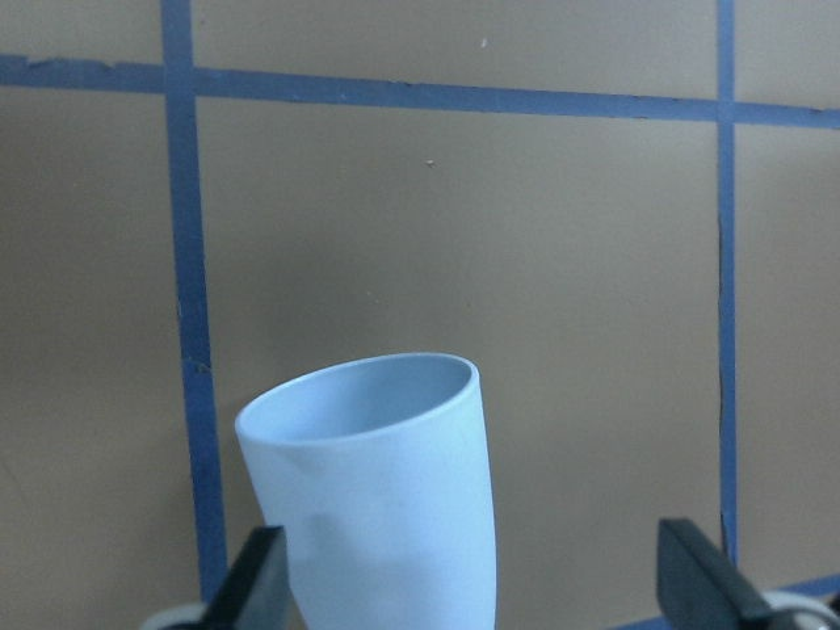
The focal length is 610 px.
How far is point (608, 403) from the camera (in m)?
0.271
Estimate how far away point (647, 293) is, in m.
0.274
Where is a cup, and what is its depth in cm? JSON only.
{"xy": [365, 452], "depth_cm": 15.9}
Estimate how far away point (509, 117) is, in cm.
24.9
